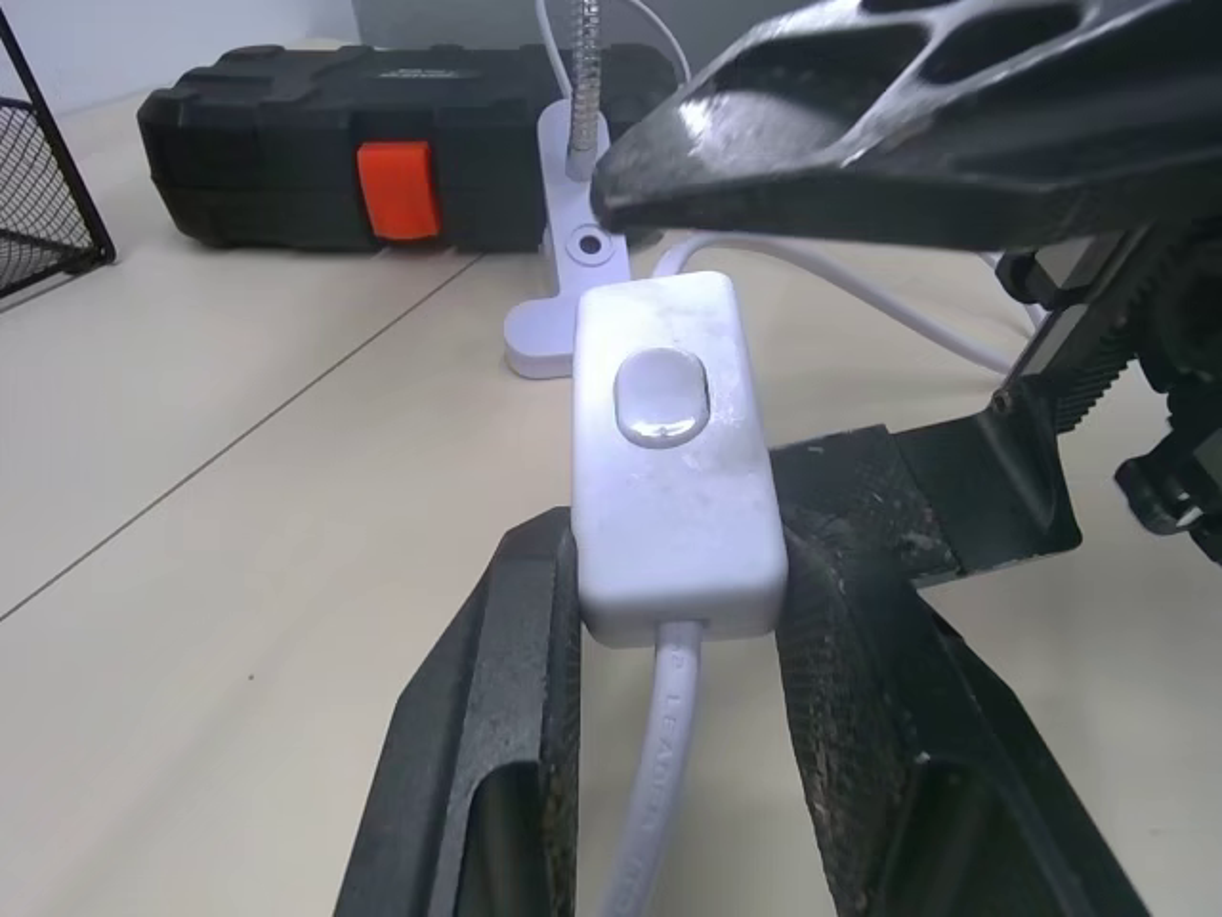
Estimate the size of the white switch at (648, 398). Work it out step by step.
Real size: about 1.1 cm
Endpoints: (615, 398), (707, 398)
Size in pixels = 707 - 615 = 92 px
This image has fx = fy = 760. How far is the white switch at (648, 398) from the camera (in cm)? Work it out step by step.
Depth = focal length * real size / size in pixels = 760 * 1.1 / 92 = 9.1 cm
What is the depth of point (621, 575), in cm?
8.2
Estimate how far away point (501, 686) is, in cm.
6.5
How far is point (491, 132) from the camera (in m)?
0.33
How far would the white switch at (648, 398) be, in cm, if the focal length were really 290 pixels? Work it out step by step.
Depth = focal length * real size / size in pixels = 290 * 1.1 / 92 = 3.5 cm
